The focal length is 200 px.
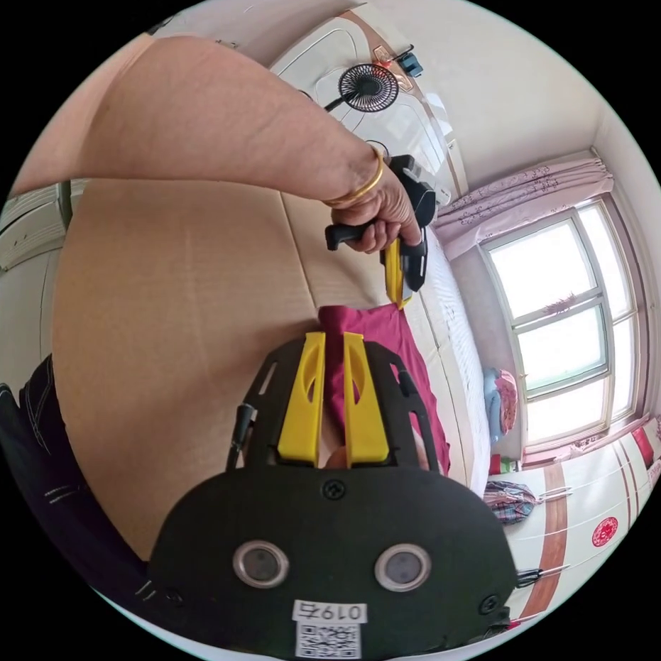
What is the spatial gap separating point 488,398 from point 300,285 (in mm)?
3387

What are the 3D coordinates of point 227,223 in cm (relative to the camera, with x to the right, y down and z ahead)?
(-14.6, -15.1, 23.7)

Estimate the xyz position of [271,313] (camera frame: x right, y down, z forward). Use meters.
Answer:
(-0.078, -0.023, 0.256)

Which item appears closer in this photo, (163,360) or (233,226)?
(163,360)

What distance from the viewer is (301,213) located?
1.206ft

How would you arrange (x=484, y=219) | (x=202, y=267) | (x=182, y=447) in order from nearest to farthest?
(x=182, y=447) → (x=202, y=267) → (x=484, y=219)

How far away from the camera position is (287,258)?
30.4 cm

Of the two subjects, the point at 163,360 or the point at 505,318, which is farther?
the point at 505,318

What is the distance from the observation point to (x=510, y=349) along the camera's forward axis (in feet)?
7.90

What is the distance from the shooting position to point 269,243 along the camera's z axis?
0.29m

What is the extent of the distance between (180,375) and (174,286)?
0.09m

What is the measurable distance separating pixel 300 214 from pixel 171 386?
37.2 cm

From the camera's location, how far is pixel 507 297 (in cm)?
258.0

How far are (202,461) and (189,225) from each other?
261 millimetres

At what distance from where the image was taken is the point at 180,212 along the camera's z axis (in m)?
0.18

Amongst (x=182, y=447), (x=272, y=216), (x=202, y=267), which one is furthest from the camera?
(x=272, y=216)

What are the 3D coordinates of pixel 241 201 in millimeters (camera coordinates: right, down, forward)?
(-143, -207, 263)

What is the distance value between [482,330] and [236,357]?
11.794 feet

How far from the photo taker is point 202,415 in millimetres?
160

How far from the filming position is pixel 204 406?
0.539 feet

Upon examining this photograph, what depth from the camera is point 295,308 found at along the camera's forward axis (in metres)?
0.29

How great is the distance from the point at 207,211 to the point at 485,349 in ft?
12.13
